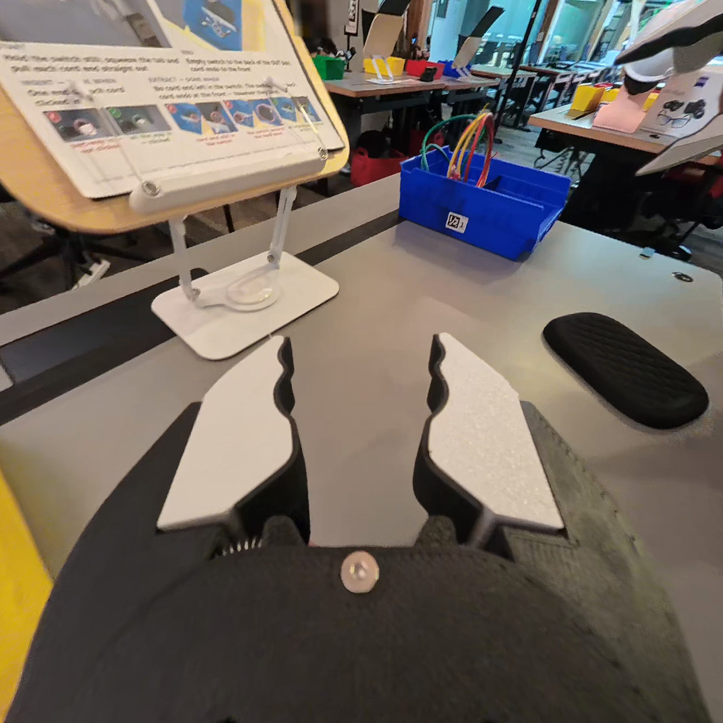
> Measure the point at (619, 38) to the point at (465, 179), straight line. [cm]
735.9 cm.
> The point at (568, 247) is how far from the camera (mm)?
629 mm.
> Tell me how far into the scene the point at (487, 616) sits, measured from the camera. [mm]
44 mm.
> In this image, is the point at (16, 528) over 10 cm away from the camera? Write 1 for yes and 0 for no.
1
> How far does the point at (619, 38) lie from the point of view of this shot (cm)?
474.5 cm.
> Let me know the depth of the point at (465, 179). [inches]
23.1 in.
